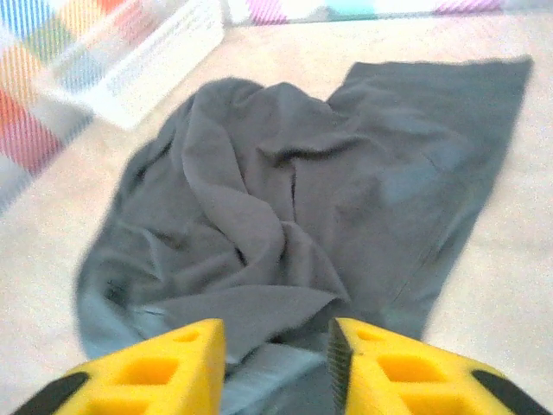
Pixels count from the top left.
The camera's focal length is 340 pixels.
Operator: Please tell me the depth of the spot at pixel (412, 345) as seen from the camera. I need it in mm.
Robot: Depth: 73 millimeters.
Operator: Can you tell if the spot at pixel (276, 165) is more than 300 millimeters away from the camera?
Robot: yes
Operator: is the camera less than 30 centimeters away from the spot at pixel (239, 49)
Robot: no
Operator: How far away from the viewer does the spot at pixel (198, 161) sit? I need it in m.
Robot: The spot at pixel (198, 161) sits about 0.408 meters away.
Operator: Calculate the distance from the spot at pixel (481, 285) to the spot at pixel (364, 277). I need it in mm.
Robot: It comes to 88 millimeters.
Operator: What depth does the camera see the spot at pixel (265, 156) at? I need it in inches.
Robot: Roughly 15.8 inches.
